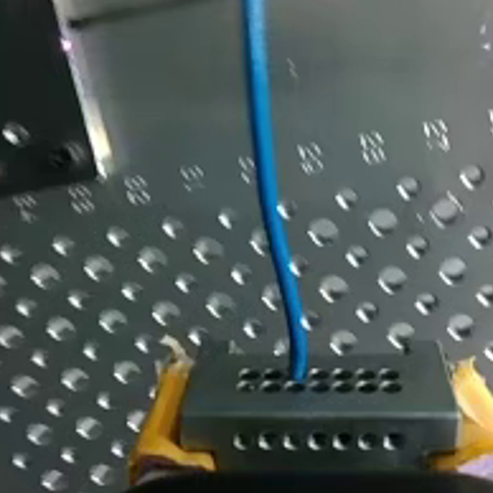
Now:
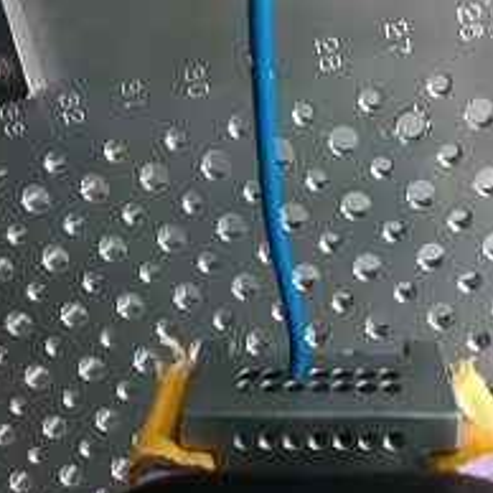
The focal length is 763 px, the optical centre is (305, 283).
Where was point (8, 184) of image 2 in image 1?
[75, 254]
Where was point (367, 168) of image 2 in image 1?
[403, 246]
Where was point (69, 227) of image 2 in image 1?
[128, 293]
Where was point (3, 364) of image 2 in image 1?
[60, 417]
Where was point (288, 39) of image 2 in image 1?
[335, 132]
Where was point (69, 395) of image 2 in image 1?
[120, 446]
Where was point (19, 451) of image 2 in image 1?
out of view
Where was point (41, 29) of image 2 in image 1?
[112, 118]
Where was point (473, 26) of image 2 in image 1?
out of view
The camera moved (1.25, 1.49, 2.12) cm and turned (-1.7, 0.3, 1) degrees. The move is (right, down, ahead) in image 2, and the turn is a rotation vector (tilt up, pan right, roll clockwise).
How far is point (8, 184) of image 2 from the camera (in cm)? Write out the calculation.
In image 1: (75, 254)
Lens distortion: small
Without the rotation = (75, 254) rotated by (1.7, -0.3, -1) degrees = (70, 235)
Shift in x = 70 - 8 = 62 px
Pixels from centre = 70 - 305 = -235 px
Depth = (focal length * move right - pixels from centre * move ahead) / shift = (763 * 1.25 - (-235) * 2.12) / 62 = (953.75 - (-498.2)) / 62 = 1451.95 / 62 = 23.4 cm
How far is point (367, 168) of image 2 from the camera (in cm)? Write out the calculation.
In image 1: (403, 246)
Lens distortion: small
Without the rotation = (403, 246) rotated by (1.7, -0.3, -1) degrees = (398, 222)
Shift in y = 222 - 168 = 54 px
Pixels from centre = 222 - 283 = -61 px
Depth = (focal length * move down - pixels from centre * move ahead) / shift = (763 * 1.49 - (-61) * 2.12) / 54 = (1136.87 - (-129.32)) / 54 = 1266.19 / 54 = 23.4 cm
